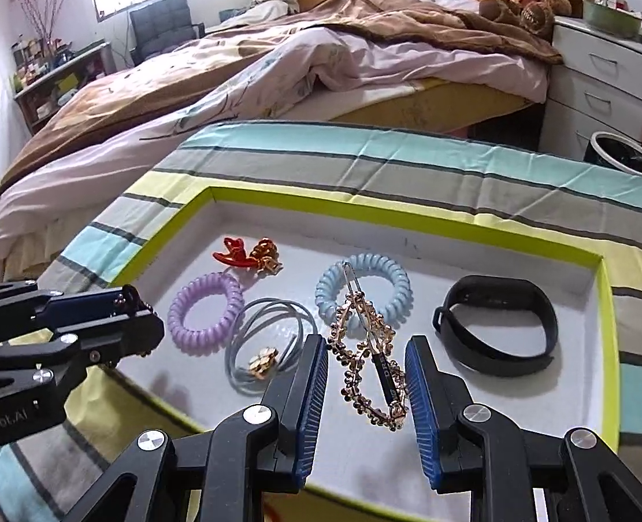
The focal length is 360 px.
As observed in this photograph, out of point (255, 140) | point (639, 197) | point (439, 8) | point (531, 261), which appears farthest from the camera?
point (439, 8)

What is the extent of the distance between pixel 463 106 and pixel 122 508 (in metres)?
1.069

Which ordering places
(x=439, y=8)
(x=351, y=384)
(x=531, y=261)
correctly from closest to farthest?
(x=351, y=384) → (x=531, y=261) → (x=439, y=8)

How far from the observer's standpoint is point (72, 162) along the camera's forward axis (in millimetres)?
578

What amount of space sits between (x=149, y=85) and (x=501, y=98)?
3.818 ft

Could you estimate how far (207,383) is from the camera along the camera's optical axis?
0.589ft

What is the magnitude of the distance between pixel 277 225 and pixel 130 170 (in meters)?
0.498

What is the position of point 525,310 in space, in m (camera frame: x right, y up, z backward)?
(0.114, -0.028, -0.175)

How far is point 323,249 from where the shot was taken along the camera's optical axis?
0.778 feet

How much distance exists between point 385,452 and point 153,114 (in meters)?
0.834

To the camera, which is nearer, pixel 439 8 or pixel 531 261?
pixel 531 261

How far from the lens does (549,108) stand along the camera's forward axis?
968mm

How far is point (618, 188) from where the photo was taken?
23.1 cm

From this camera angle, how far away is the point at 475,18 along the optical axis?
0.962m

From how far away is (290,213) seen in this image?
24.4 centimetres

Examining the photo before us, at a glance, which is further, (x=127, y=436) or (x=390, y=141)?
(x=390, y=141)

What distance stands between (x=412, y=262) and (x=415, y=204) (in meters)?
0.064

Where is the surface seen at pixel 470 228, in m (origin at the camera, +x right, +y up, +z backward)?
(0.084, 0.018, -0.189)

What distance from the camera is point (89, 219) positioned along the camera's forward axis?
61.2cm

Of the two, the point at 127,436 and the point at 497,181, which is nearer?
the point at 127,436

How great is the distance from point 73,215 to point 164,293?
547 millimetres

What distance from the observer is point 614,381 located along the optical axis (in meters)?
0.106

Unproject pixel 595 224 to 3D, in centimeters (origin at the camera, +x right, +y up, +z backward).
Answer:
(20.7, 2.8, -21.1)
